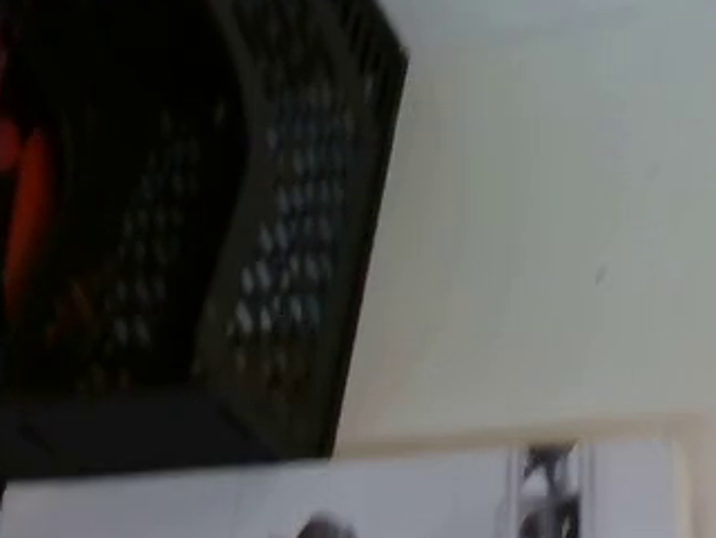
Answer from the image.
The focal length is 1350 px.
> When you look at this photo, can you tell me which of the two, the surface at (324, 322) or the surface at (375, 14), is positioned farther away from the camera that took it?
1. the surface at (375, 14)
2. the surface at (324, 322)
1. the surface at (375, 14)
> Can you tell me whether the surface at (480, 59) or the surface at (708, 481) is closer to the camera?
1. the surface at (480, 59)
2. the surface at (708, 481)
2. the surface at (708, 481)
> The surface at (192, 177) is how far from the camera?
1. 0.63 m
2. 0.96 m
1. 0.63 m
